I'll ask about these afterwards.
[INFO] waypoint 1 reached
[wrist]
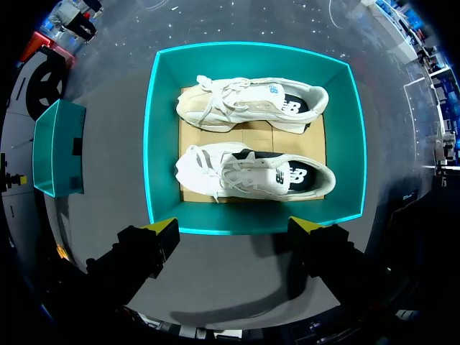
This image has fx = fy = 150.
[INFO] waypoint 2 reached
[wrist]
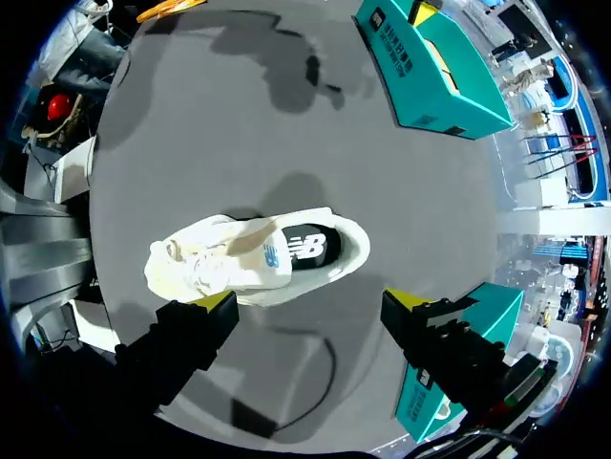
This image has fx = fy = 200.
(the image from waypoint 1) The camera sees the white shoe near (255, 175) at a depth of 23 cm.
